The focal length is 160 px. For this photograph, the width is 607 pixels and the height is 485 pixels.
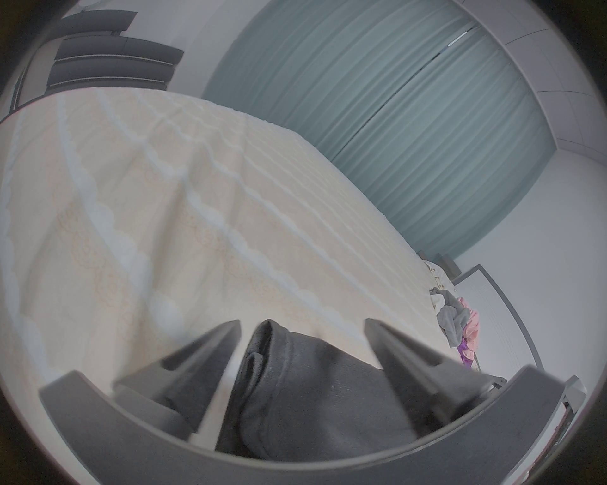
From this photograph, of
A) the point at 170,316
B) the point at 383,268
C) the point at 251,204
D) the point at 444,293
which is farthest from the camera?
the point at 444,293

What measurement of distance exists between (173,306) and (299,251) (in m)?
0.131

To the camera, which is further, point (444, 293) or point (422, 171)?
point (422, 171)

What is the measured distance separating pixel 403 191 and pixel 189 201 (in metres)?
1.638

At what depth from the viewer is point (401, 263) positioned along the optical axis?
20.04 inches

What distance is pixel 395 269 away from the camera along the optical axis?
41.0cm

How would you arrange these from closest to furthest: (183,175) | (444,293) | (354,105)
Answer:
(183,175)
(444,293)
(354,105)

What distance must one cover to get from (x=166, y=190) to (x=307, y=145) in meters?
1.002

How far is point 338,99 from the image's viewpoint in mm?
1124

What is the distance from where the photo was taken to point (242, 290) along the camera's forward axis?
110mm

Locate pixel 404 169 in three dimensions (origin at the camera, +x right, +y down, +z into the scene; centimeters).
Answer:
(90.5, -65.0, 123.6)

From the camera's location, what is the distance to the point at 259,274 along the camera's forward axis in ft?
0.421

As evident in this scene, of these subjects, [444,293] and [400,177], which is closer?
[444,293]

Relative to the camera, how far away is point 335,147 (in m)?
1.315

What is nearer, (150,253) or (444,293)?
(150,253)

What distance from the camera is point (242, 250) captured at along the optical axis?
131mm

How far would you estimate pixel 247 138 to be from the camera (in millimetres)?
325

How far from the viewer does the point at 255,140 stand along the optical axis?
349mm

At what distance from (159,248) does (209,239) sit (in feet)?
0.126

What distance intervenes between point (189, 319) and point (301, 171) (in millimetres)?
406

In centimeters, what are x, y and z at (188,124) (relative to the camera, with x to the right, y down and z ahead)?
(-18.9, -19.7, 20.0)

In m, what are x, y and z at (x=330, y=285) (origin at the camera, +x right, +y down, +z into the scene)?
(0.031, 0.048, 0.180)

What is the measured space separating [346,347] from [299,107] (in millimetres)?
1726
